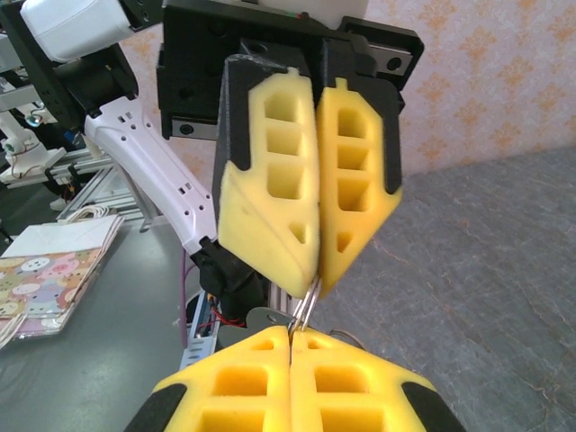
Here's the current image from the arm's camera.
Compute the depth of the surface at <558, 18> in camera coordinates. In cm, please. 57.9 cm from the camera.
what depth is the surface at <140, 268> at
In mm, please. Somewhere near 647 mm.
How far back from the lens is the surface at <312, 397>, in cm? 6.0 cm.
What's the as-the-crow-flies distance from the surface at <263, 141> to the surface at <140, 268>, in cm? Roughly 62.4 cm.
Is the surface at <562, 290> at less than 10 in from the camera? no
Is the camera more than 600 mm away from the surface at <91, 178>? yes
